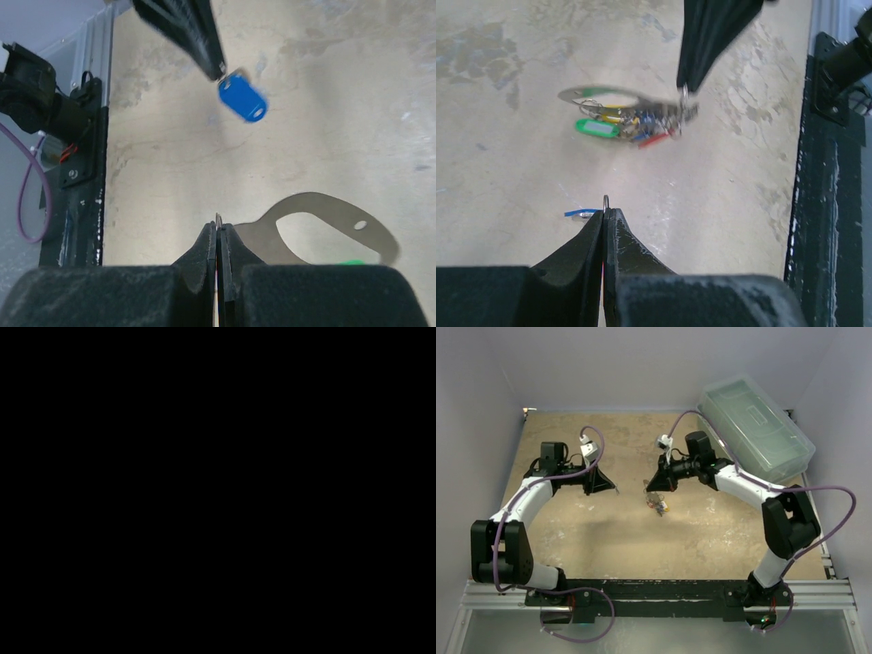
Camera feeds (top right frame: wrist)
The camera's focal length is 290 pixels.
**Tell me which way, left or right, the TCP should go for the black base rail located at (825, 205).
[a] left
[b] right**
b

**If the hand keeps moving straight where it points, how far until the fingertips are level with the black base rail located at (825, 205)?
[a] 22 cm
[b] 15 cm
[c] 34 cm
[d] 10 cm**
b

